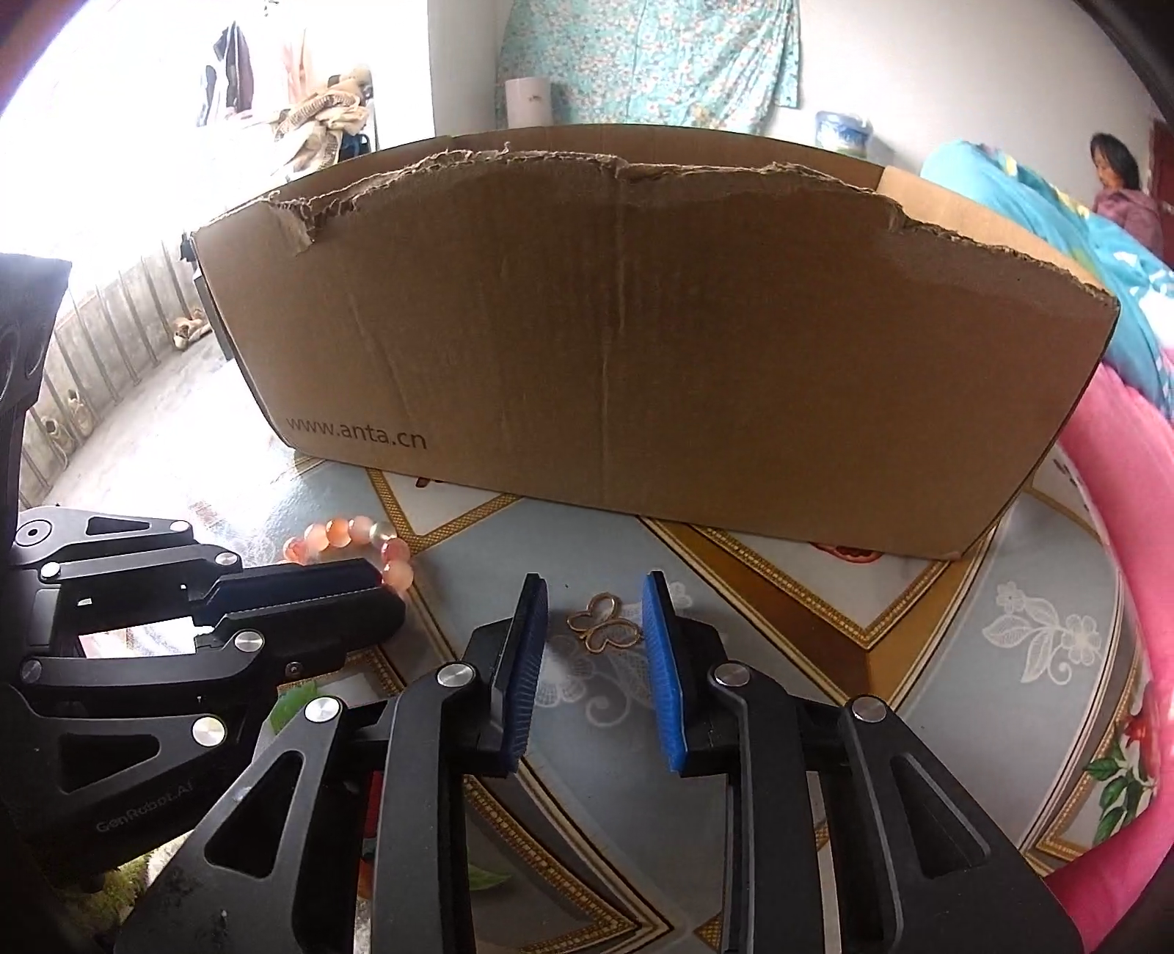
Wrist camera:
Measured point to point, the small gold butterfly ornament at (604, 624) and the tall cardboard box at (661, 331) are 3.1 inches apart.
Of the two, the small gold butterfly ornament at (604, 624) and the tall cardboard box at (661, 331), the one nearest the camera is the tall cardboard box.
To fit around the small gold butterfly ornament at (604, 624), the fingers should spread 0.5 inches.
